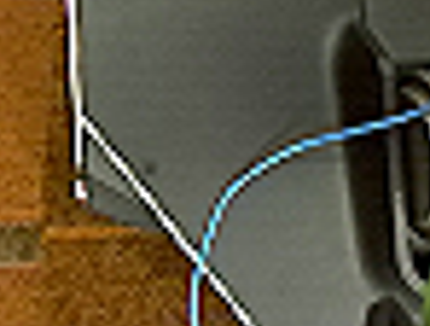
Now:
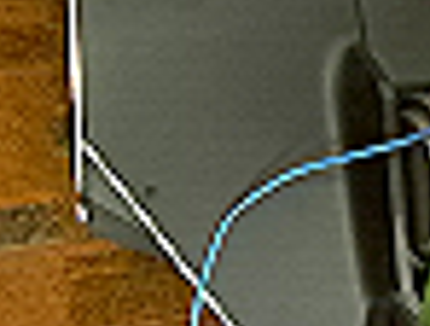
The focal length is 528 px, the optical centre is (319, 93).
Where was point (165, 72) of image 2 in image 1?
[164, 49]
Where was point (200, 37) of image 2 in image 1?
[199, 14]
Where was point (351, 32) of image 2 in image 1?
[351, 9]
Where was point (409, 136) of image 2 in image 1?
[407, 113]
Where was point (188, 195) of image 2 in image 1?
[188, 171]
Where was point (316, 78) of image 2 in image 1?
[316, 55]
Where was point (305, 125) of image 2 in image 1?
[304, 102]
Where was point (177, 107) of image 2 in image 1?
[176, 84]
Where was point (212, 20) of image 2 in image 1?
out of view
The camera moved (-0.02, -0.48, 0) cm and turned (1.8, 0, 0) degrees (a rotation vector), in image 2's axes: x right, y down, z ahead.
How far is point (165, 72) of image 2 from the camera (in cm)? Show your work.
Same point in image 1: (164, 49)
Lens distortion: small
Corrected for the turn = (164, 49) rotated by (-1.8, 0, 0) degrees = (164, 66)
Shift in y = 66 - 72 = -6 px, too small to triangulate
Estimated depth ≈ 40.4 cm
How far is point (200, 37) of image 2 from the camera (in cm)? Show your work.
Same point in image 1: (199, 14)
Lens distortion: small
Corrected for the turn = (199, 14) rotated by (-1.8, 0, 0) degrees = (200, 31)
Shift in y = 31 - 37 = -6 px, too small to triangulate
Estimated depth ≈ 41.5 cm
